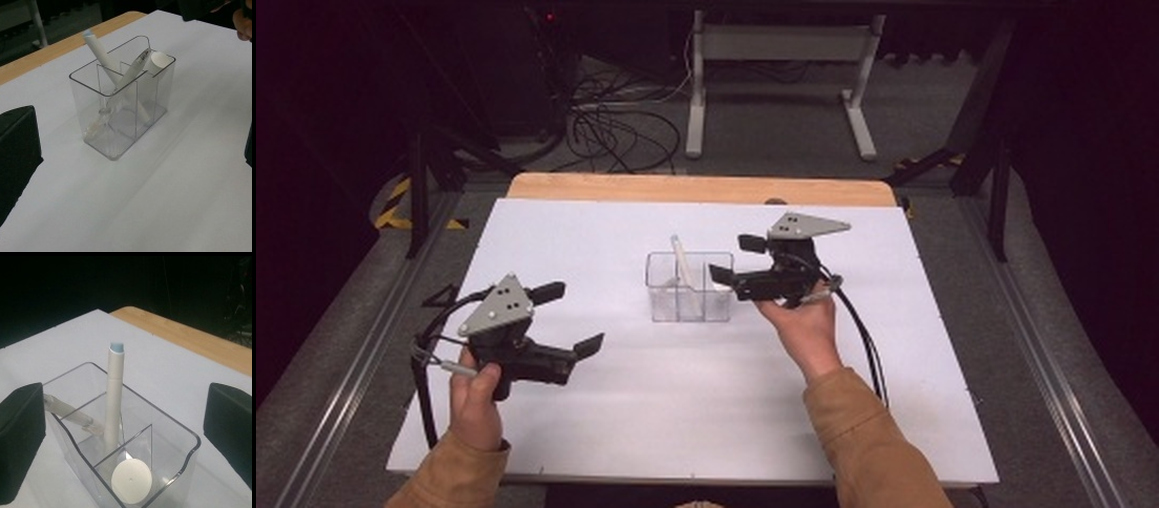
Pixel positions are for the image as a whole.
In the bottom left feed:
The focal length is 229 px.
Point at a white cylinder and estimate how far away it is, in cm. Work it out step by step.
Pixel: (131, 479)
Edges: (117, 495), (146, 466)
Apparent size = √((146 - 117)² + (495 - 466)²) = 41 px
True size ≈ 2.6 cm
Distance = focal length · true size / apparent size = 229 · 2.6 / 41 = 14.5 cm
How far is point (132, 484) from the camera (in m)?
0.140
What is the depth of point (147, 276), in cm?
129.1
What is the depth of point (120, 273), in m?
1.152
